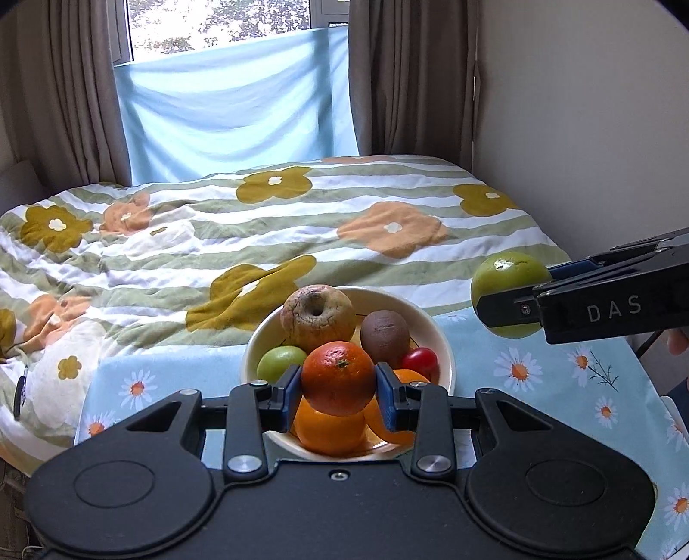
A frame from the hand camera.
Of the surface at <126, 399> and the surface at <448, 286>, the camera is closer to the surface at <126, 399>.
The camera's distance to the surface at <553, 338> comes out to 99 millimetres.
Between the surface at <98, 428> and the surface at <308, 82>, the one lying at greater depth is the surface at <308, 82>.
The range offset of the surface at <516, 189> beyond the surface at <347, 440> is 837 millimetres.
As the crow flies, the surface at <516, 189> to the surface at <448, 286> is 729 millimetres.
